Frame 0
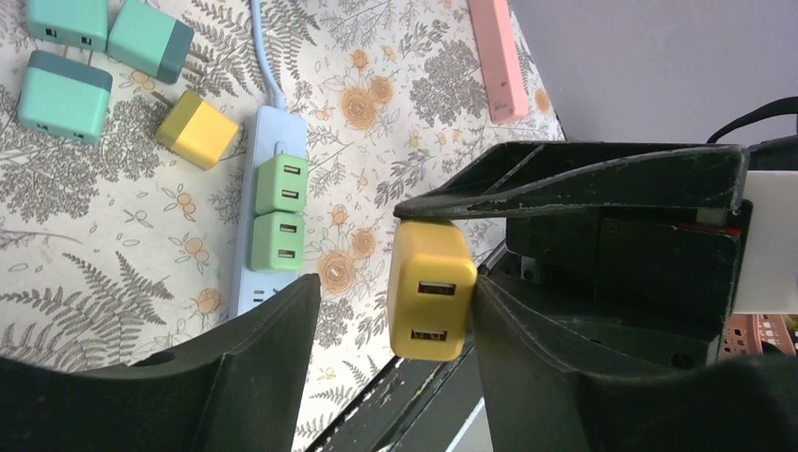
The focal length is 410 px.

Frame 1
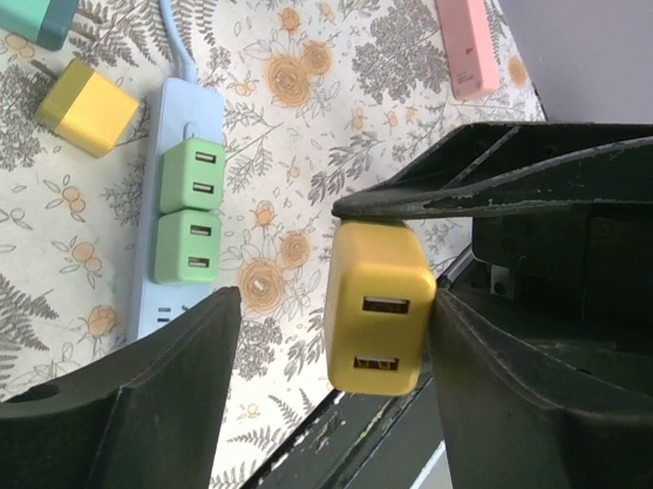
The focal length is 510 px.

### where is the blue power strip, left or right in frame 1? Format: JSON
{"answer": "left"}

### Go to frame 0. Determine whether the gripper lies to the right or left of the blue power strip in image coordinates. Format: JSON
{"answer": "right"}

